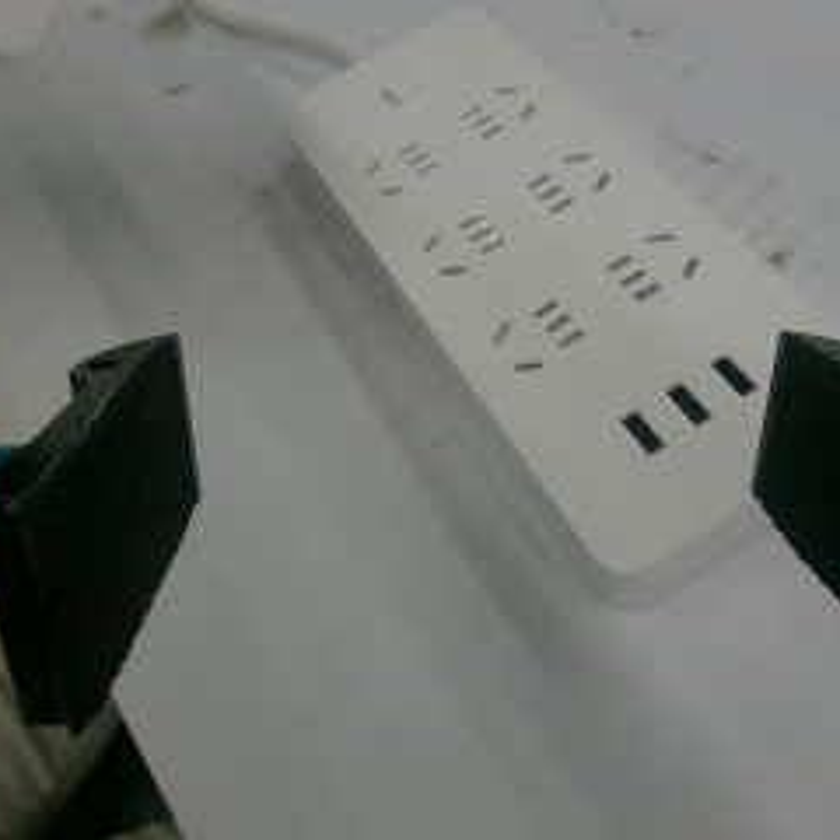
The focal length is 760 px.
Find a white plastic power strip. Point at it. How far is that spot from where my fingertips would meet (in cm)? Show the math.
Where the fingertips would meet: pixel (475, 463), depth ≈ 11.2 cm
White plastic power strip: pixel (600, 306), depth ≈ 21.3 cm
Ahead = object depth − fingertip depth = 21.3 − 11.2 = 10.1 cm
Right of the fingertips ≈ 4.3 cm
Down from the fingertips ≈ -3.8 cm
Distance = √(ahead² + right² + down²) = √(10.1² + 4.3² + (-3.8)²) = 11.6 cm
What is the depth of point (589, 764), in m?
0.186
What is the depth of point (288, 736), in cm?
20.6
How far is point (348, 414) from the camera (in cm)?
25.0
